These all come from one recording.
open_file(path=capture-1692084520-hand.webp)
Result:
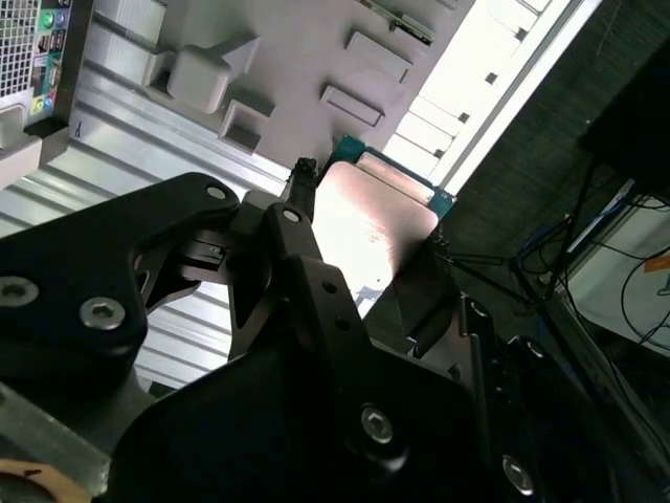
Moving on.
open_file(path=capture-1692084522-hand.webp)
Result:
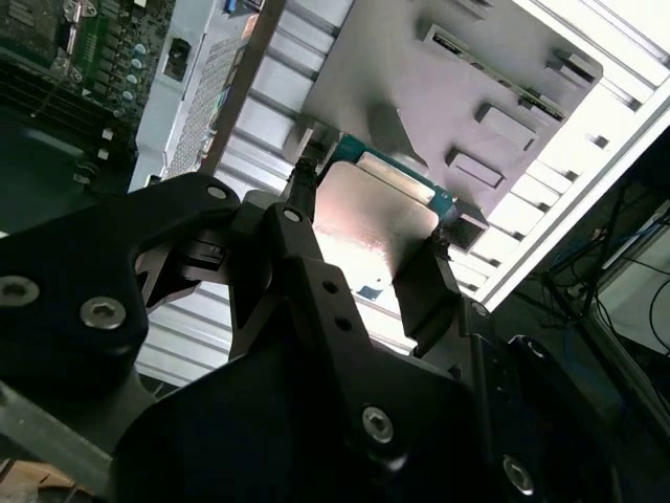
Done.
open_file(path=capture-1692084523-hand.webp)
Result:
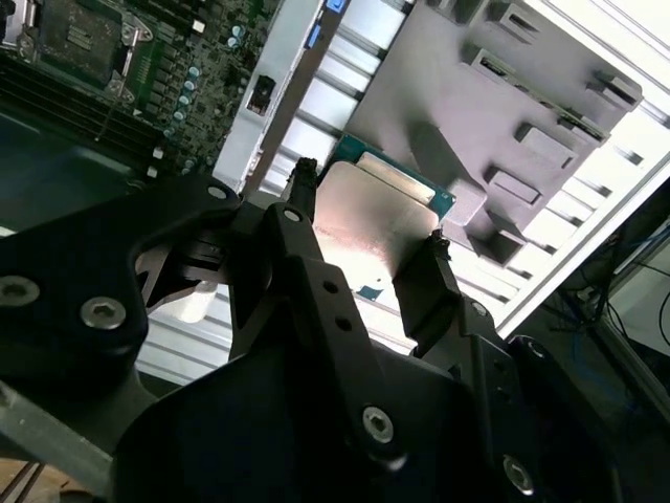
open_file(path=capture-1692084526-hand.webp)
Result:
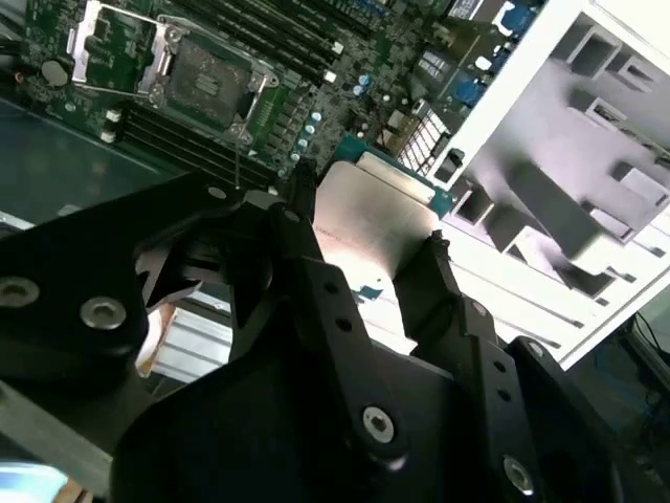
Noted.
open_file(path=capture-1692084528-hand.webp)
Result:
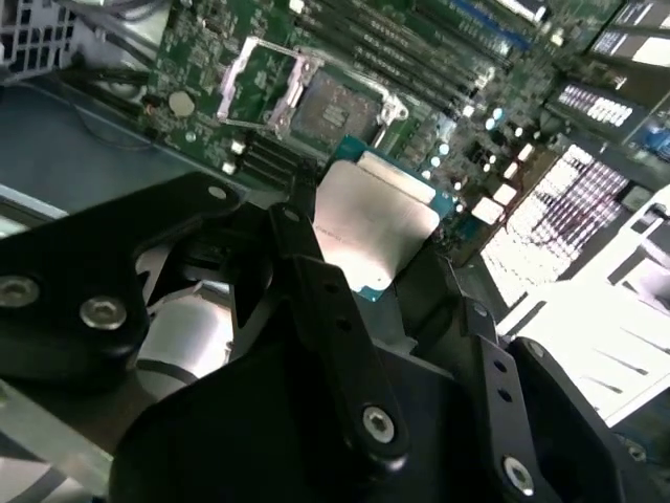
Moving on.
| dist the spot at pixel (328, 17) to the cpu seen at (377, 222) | 8.9 inches |
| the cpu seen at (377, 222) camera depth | 5.6 inches |
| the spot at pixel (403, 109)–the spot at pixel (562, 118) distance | 4.9 inches |
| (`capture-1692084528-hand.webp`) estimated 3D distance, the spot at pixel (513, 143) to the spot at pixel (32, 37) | 14.2 inches |
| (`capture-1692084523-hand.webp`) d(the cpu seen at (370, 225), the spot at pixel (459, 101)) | 11.0 inches |
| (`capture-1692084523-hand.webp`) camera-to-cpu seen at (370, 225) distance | 5.6 inches |
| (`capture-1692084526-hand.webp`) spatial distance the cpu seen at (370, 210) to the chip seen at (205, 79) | 10.5 inches |
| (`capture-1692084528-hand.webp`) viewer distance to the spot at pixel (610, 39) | 12.2 inches |
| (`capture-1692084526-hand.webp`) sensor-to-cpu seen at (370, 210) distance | 5.5 inches |
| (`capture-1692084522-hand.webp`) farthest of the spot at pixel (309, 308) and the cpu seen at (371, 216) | the cpu seen at (371, 216) |
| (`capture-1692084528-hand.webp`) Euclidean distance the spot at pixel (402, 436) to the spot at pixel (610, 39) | 14.5 inches |
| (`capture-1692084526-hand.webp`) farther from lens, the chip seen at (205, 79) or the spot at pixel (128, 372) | the chip seen at (205, 79) |
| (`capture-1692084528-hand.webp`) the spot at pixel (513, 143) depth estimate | 13.5 inches |
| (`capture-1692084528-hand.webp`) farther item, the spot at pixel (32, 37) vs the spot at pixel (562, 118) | the spot at pixel (562, 118) |
